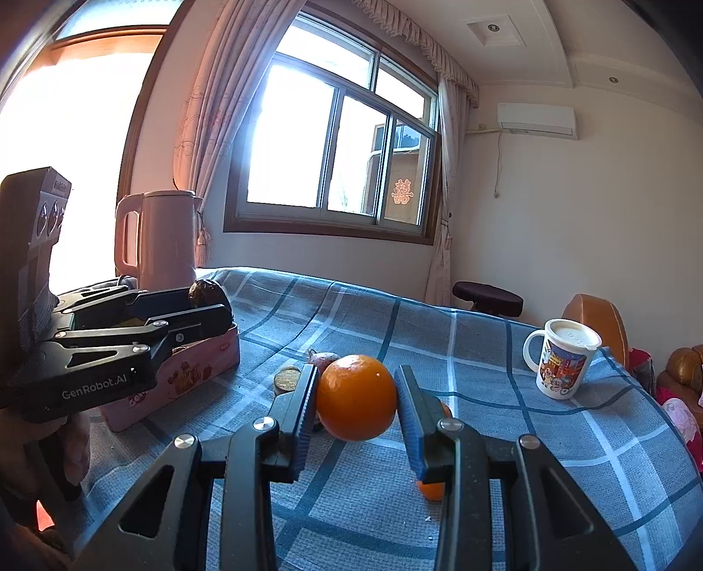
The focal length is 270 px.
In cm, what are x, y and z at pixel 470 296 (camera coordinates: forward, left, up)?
(194.0, -89.0, 4.8)

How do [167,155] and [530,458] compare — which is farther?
[167,155]

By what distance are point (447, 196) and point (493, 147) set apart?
763 mm

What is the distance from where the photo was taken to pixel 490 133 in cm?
202.7

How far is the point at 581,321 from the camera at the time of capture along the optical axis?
92.7 cm

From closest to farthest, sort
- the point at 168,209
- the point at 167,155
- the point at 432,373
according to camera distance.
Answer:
1. the point at 432,373
2. the point at 168,209
3. the point at 167,155

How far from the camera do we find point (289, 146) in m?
1.327

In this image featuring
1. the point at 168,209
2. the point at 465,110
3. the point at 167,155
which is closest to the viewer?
the point at 168,209

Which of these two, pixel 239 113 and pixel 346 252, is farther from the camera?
pixel 346 252

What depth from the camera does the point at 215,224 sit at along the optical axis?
1.099 meters

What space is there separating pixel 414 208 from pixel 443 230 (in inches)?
13.04

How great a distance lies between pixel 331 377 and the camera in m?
0.109

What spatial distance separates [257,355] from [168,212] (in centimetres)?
33.6

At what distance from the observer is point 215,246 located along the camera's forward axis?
1.133 metres

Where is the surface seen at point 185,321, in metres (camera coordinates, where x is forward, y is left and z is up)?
(0.127, 0.092, -0.011)

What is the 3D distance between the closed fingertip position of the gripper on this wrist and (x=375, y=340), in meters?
0.296

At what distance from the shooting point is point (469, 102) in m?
2.045

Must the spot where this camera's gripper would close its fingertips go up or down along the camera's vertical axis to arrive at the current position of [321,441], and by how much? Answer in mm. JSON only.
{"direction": "down", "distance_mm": 86}

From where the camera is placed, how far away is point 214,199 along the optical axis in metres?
1.044

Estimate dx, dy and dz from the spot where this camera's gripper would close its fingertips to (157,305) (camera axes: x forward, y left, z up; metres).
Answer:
(0.021, 0.136, 0.034)

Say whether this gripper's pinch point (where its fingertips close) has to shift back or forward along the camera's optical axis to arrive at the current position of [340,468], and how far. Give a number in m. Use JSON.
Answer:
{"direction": "forward", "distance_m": 0.059}

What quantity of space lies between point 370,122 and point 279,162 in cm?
81.9

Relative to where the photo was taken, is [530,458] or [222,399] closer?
[530,458]

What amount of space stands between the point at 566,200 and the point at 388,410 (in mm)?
2546

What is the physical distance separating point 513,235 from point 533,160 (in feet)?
2.500

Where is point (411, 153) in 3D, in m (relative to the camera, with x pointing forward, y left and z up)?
(2.066, -0.499, 1.307)

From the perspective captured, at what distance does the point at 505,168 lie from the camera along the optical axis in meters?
2.018
